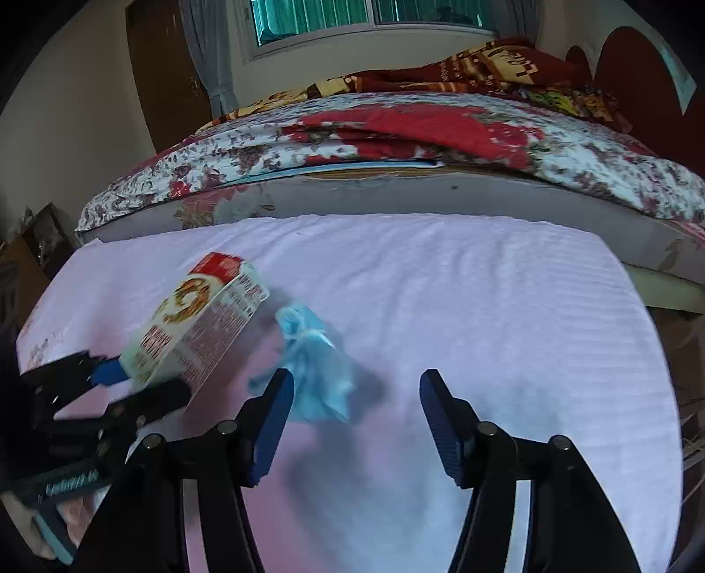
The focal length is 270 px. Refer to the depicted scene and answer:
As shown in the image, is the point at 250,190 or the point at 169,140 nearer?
the point at 250,190

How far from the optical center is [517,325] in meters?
0.158

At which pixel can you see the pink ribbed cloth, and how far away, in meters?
[485, 331], 0.159 meters

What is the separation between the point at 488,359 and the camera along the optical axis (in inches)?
5.76

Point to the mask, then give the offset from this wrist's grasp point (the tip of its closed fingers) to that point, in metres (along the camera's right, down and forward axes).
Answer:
[317, 379], offset (-0.020, 0.002, 0.003)

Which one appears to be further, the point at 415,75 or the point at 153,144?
the point at 153,144

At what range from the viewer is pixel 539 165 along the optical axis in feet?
0.749

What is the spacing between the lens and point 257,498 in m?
0.110

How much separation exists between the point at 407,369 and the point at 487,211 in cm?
23.3

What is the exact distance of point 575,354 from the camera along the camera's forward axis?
13.2 cm

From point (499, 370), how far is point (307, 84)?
73.14 inches

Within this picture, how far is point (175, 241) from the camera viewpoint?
0.319 meters

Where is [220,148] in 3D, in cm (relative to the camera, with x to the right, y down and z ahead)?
(-20.4, -23.5, 32.3)

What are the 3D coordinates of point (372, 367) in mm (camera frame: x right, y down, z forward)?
(10, 38, 157)

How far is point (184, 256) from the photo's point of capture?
0.284 m

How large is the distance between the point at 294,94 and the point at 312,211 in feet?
3.455

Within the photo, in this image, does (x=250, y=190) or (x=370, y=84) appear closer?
(x=250, y=190)

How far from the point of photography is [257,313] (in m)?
0.201

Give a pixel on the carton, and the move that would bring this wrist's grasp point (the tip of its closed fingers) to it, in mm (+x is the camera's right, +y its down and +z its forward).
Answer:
(198, 326), offset (-92, -23, 9)

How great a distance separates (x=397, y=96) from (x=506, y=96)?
0.570 meters
